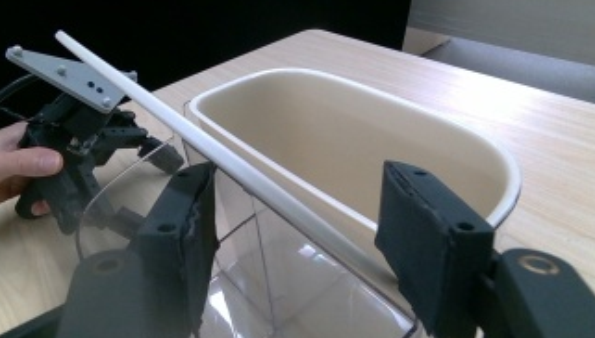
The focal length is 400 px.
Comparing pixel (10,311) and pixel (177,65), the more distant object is pixel (177,65).
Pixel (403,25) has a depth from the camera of 1.476 m.
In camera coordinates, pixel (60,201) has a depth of 0.279 m.
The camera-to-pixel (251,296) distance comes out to 0.273 m.
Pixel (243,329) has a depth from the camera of 0.261 m.
